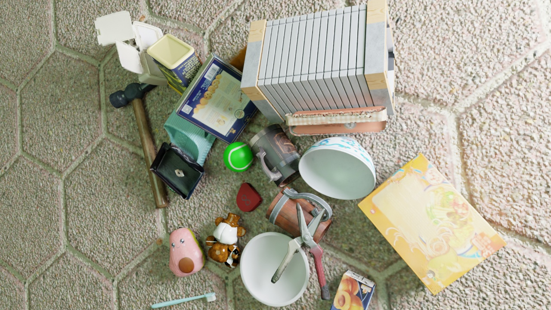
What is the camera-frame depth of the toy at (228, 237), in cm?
85.9
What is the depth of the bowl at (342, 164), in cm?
74.9
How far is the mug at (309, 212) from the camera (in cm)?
77.3
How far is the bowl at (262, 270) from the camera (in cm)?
81.6
